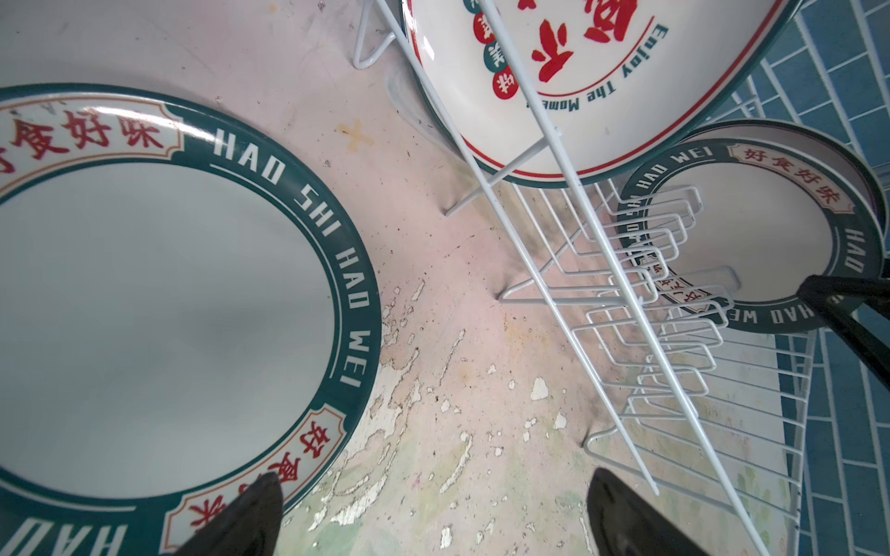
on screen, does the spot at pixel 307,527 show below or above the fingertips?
below
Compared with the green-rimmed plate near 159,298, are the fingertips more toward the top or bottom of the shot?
bottom
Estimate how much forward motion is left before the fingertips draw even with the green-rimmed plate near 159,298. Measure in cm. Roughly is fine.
7
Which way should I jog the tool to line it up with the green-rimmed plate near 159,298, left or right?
left
